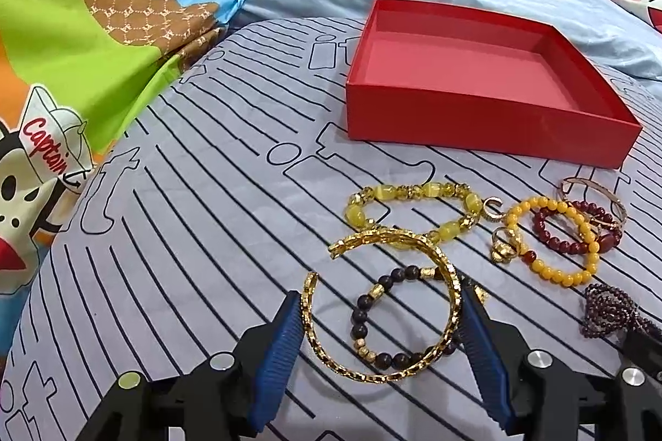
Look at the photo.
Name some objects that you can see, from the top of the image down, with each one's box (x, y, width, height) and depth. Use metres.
1. yellow bead bracelet: [491, 196, 109, 92]; 0.200 m
2. dark beaded bracelet bundle: [533, 201, 90, 53]; 0.194 m
3. dark beaded bracelet bundle: [351, 265, 110, 106]; 0.148 m
4. dark beaded bracelet bundle: [581, 284, 76, 54]; 0.158 m

